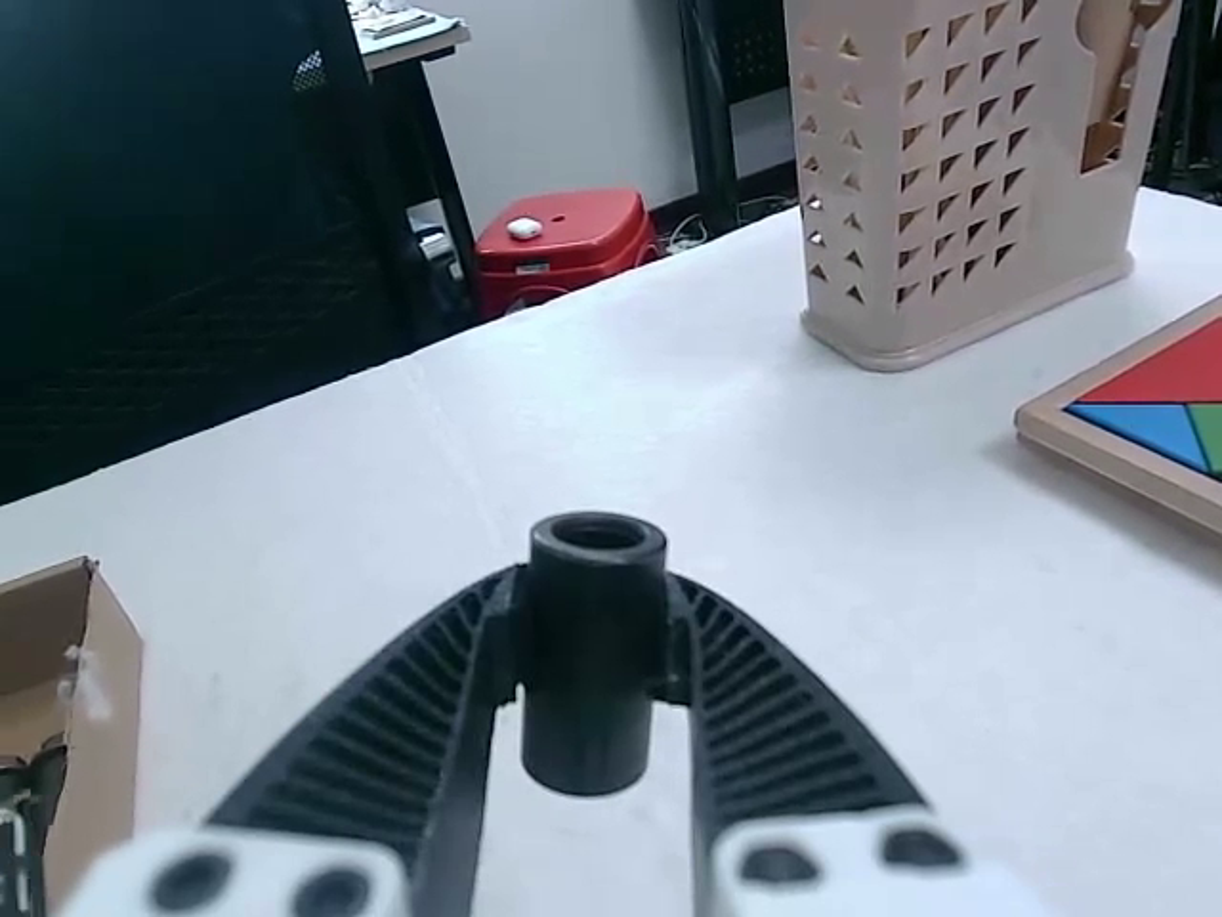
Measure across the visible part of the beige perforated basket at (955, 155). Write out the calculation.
Physical span: about 12.6 cm
Edge pixels: (800, 186), (1138, 186)
Span in the image = 1138 - 800 = 338 px
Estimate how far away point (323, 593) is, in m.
0.301
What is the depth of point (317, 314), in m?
0.748
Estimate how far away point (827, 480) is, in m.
0.290
